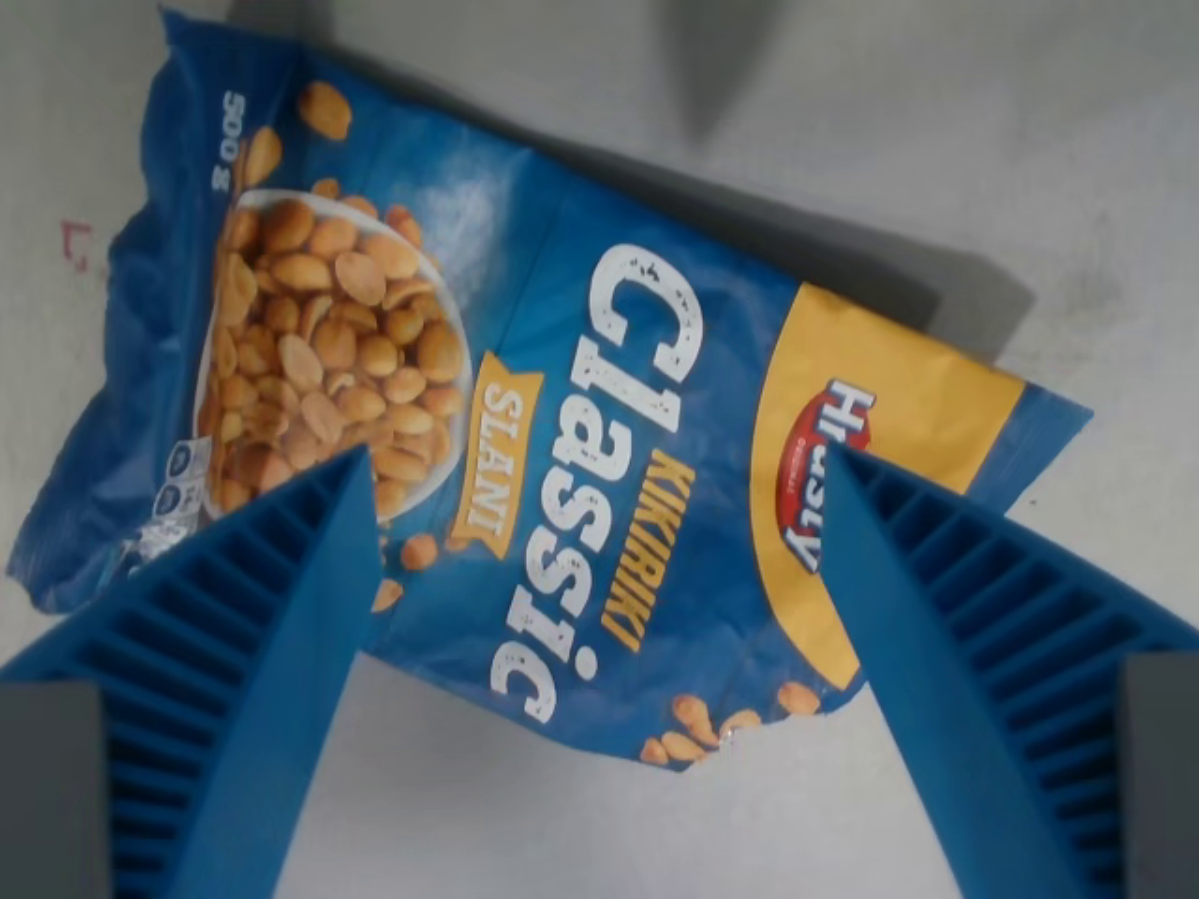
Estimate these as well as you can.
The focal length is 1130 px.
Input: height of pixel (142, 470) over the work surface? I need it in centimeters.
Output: 4.2 centimetres.
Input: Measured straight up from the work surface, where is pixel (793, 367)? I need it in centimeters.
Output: 2.5 centimetres.
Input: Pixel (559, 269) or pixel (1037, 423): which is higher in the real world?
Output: Pixel (1037, 423).
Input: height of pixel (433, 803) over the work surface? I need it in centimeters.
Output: 0.0 centimetres.
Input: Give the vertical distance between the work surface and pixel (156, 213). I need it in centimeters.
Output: 3.1 centimetres.
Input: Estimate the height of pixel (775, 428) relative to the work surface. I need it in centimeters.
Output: 2.5 centimetres.
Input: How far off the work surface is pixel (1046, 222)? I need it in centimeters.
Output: 0.0 centimetres.
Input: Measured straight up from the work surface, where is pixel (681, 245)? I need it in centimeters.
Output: 1.7 centimetres.
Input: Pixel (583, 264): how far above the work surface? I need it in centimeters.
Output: 1.5 centimetres.
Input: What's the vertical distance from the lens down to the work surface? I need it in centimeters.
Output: 27.3 centimetres.
